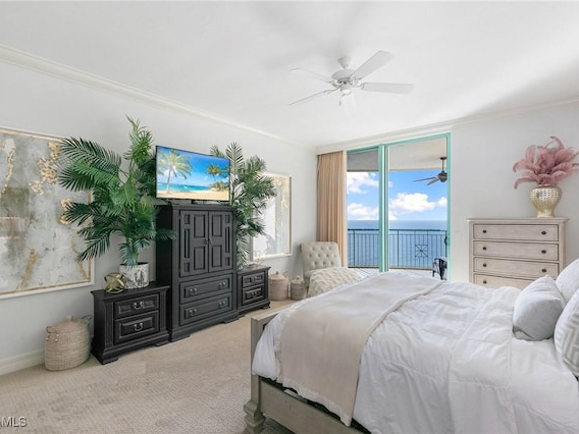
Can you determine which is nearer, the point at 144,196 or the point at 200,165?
the point at 144,196

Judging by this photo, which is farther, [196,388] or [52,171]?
[52,171]

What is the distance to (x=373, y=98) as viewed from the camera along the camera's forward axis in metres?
3.50

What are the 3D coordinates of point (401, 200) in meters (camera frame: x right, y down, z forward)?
(2.03, -0.31, 5.33)

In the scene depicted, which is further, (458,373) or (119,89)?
(119,89)

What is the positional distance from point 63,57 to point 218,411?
326cm

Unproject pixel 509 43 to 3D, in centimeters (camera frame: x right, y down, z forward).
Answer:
(179, -142, 241)

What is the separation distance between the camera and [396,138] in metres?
4.96

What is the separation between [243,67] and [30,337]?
322 centimetres

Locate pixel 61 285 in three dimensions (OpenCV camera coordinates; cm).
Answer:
(-224, 68, 279)

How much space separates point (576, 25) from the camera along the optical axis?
2204mm

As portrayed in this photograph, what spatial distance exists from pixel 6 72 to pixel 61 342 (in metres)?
2.45

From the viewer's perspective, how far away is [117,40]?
2.34 metres

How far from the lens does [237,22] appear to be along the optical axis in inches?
84.2

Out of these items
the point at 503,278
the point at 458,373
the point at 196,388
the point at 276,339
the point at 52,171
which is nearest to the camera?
the point at 458,373

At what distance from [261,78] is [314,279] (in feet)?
9.27

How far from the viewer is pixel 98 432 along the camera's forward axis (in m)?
1.80

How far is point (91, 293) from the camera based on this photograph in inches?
117

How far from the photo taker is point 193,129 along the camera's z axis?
391 cm

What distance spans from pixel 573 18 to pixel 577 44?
468 millimetres

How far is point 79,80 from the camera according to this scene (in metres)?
2.87

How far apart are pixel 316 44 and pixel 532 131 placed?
129 inches

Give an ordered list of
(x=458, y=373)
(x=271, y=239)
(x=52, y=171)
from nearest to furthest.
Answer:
(x=458, y=373) → (x=52, y=171) → (x=271, y=239)
